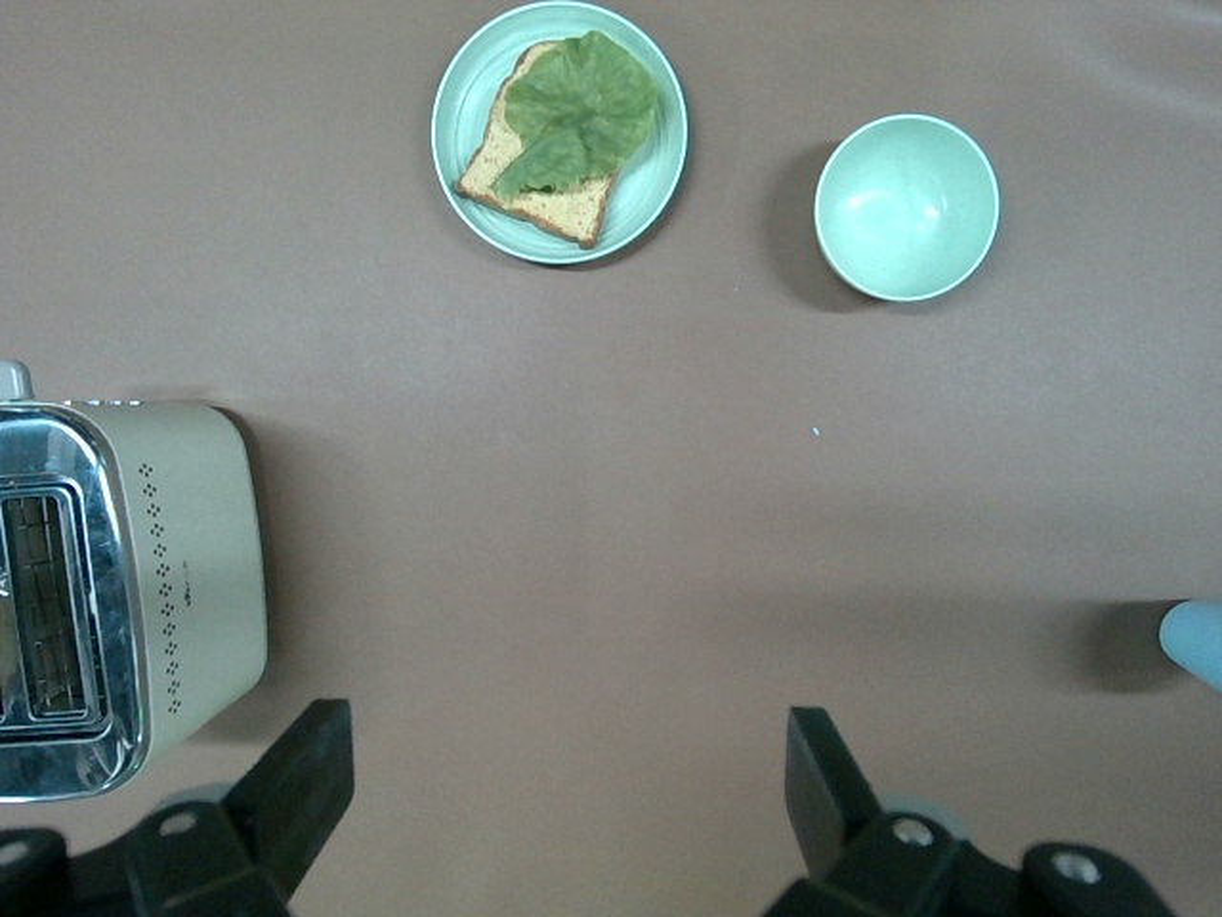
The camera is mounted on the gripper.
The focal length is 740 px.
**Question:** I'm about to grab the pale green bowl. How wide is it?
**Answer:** I'd estimate 0.136 metres.

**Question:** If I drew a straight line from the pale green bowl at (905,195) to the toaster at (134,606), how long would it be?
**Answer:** Approximately 0.621 metres.

